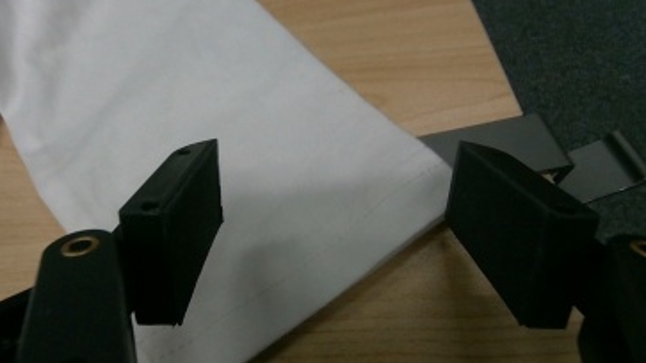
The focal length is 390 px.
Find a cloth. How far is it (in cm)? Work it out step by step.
Pixel: (129, 57)
Endpoints: (55, 215), (255, 2)
Span in the image = √((255 − 55)² + (215 − 2)²) = 292 px
Actual span ≈ 11.8 cm
Distance = focal length × actual span / span in the image = 390 × 11.8 / 292 = 15.8 cm
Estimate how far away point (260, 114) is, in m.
0.141
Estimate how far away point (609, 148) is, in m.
0.142
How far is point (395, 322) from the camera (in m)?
0.102
